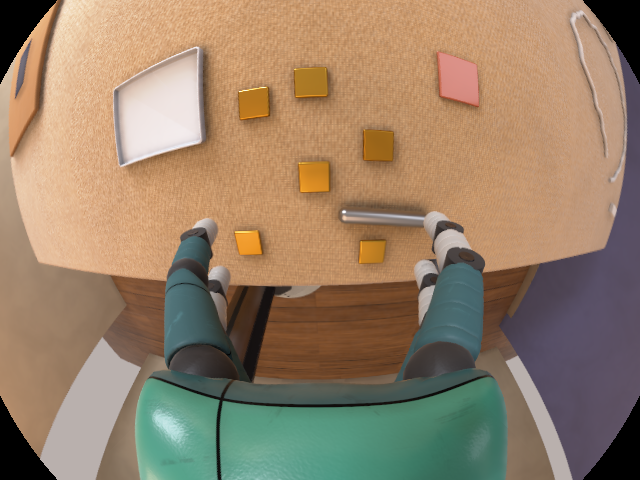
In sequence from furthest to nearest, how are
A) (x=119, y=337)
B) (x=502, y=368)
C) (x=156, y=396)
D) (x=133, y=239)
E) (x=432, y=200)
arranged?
(x=119, y=337) > (x=502, y=368) > (x=133, y=239) > (x=432, y=200) > (x=156, y=396)

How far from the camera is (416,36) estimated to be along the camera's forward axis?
16.7 cm

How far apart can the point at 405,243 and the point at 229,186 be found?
265mm

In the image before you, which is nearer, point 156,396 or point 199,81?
point 156,396

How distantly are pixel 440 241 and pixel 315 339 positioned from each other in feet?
5.231

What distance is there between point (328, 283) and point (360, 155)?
200 mm

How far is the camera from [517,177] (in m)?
0.246

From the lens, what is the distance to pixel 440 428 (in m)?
0.020

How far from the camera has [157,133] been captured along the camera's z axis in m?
0.220

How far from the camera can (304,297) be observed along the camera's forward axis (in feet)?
4.251

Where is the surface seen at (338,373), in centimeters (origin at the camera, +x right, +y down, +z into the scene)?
(17.6, 127.2, 176.6)

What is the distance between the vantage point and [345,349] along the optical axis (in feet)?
5.136

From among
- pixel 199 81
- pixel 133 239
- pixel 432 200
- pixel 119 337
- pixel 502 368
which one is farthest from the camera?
pixel 119 337

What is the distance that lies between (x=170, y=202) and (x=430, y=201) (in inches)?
15.30

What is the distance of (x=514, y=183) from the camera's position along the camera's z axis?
0.826ft

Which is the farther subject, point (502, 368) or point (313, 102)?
point (502, 368)

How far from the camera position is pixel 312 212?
28.3 centimetres

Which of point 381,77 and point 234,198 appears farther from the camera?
point 234,198

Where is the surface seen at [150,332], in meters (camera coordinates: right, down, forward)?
(-1.793, 0.979, 1.619)

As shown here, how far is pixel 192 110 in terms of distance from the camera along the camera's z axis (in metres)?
0.211

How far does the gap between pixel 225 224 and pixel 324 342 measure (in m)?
1.478

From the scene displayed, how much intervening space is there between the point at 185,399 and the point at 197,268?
0.061 meters

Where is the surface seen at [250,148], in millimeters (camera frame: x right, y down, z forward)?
(-87, -115, 243)
